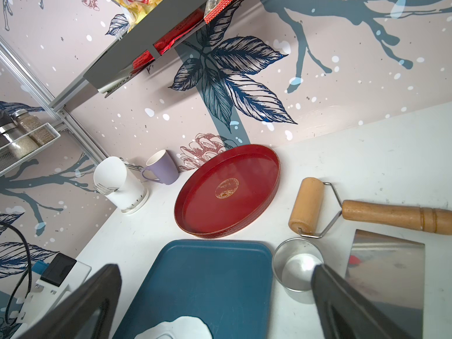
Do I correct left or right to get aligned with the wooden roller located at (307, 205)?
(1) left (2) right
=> 2
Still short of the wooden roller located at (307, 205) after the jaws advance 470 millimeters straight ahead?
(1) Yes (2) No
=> 2
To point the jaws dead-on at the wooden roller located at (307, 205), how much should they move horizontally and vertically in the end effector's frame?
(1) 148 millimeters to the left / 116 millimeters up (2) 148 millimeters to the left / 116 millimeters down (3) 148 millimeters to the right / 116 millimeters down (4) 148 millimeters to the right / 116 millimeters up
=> 3
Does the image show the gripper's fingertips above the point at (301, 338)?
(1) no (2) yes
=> 2
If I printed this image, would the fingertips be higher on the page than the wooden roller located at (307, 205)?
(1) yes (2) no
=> 2
